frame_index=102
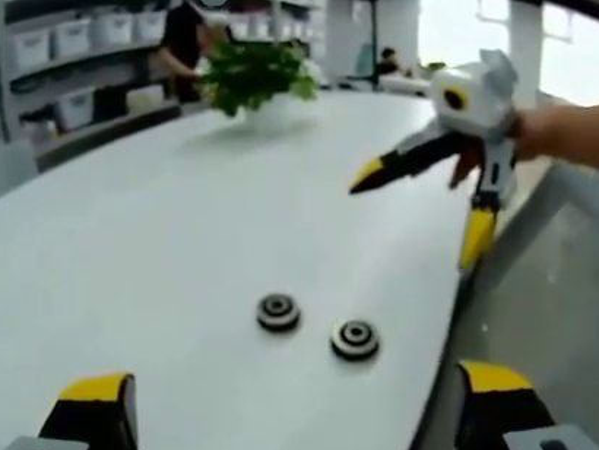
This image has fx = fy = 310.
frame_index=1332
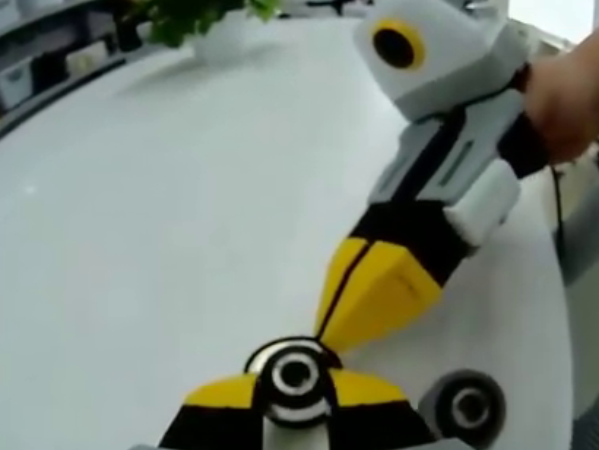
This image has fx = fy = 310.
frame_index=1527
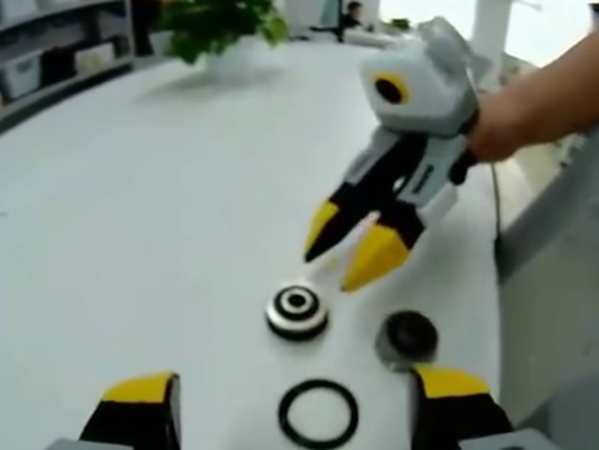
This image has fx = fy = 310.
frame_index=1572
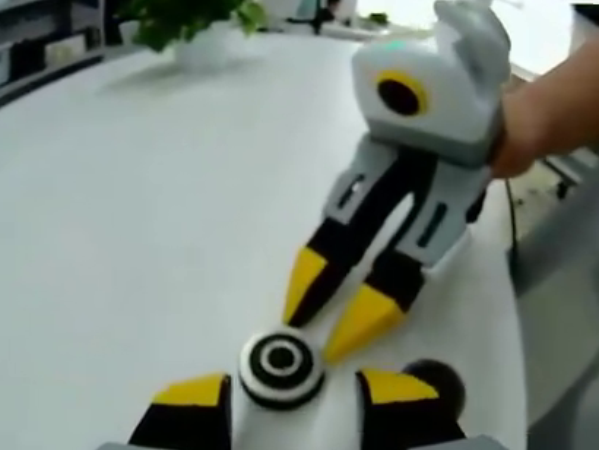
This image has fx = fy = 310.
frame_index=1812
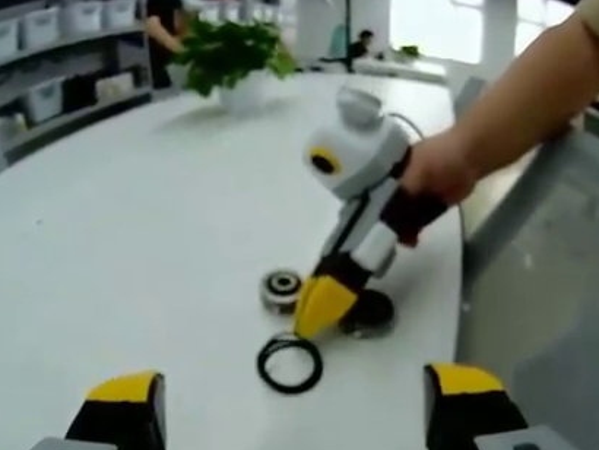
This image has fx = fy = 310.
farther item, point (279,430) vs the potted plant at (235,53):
the potted plant at (235,53)
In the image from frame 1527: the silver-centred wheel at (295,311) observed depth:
195 millimeters
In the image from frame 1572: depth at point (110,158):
313 millimeters
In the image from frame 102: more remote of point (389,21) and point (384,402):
point (389,21)
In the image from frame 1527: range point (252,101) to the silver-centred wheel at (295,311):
523 millimeters
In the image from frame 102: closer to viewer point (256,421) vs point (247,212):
point (256,421)
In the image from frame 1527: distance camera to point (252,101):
604 millimeters
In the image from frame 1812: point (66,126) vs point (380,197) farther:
point (66,126)
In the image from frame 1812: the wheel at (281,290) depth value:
254 millimeters
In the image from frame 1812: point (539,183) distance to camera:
251 millimeters
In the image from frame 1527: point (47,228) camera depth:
276 millimeters
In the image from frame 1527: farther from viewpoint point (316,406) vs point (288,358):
point (288,358)
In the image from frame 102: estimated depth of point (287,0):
2941 millimeters
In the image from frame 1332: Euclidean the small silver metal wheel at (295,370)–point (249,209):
139 millimeters
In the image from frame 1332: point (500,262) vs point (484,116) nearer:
point (484,116)
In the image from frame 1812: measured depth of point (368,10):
3996 millimeters
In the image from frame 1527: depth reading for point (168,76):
873 millimeters
